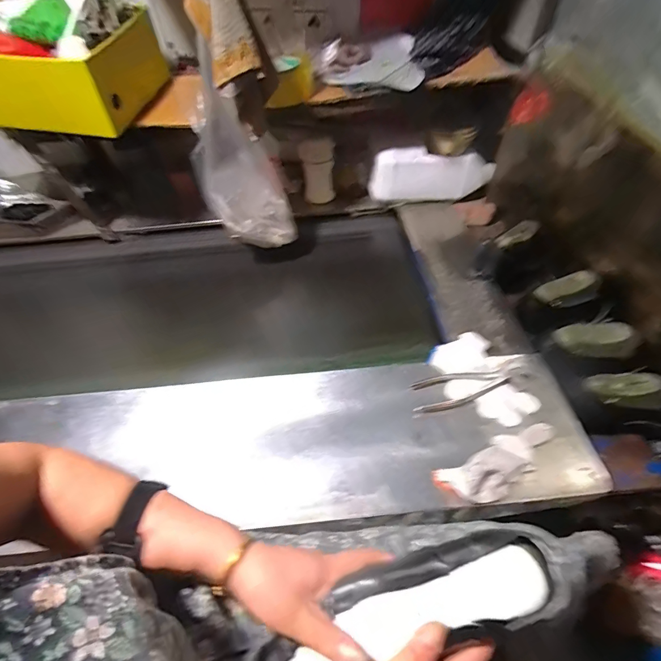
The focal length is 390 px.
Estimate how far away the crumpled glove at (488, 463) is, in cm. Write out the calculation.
Endpoints: (442, 490), (553, 427)
Physical size: about 16.7 cm
Size in the image = sqrt((553 - 442)^2 + (490 - 427)^2) = 128 px
Distance = focal length * physical size / size in the image = 390 * 16.7 / 128 = 50.9 cm
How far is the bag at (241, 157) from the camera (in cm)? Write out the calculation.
Endpoints: (197, 38), (296, 239)
Physical size: about 42.8 cm
Size in the image = sqrt((296 - 197)^2 + (239 - 38)^2) = 224 px
Distance = focal length * physical size / size in the image = 390 * 42.8 / 224 = 74.5 cm
